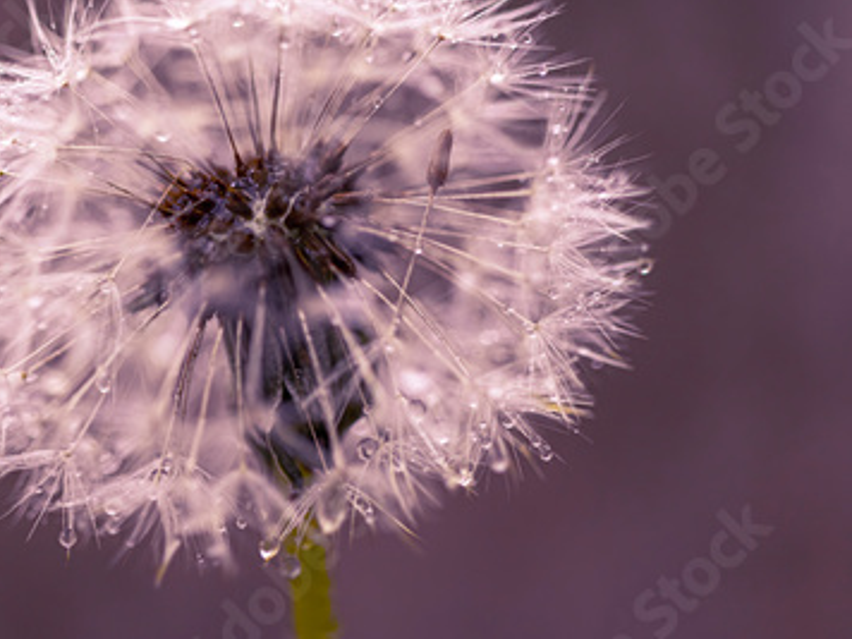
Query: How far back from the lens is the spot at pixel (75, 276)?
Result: 0.091 metres
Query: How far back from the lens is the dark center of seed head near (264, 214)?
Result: 0.085 metres
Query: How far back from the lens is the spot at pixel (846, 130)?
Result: 0.121 metres
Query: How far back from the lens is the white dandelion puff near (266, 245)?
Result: 0.085 metres
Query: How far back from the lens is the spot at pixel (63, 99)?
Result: 0.092 metres
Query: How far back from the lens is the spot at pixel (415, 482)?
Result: 0.089 metres
